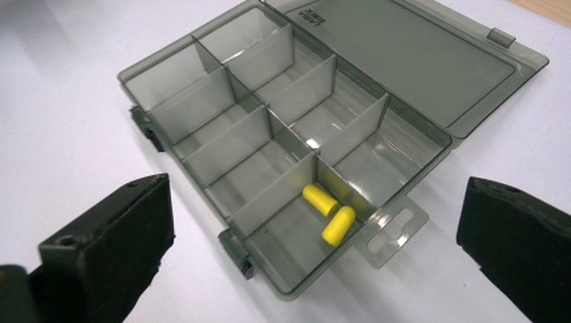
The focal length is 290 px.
[INFO] the box located at (x=270, y=121) depth estimate: 20.2 cm.
[INFO] depth at the surface at (x=485, y=117): 21.5 cm.
[INFO] less depth (the surface at (x=108, y=298) vs the surface at (x=560, y=181)): The surface at (x=108, y=298).
[INFO] depth reading for the surface at (x=319, y=108): 23.4 cm.
[INFO] camera-to-surface at (x=61, y=249) distance: 5.3 cm.
[INFO] dist the surface at (x=485, y=117) to the box located at (x=270, y=121): 15.9 cm.
[INFO] camera-to-surface at (x=92, y=28) distance: 31.6 cm.
[INFO] the surface at (x=226, y=220) depth (from camera): 15.7 cm.
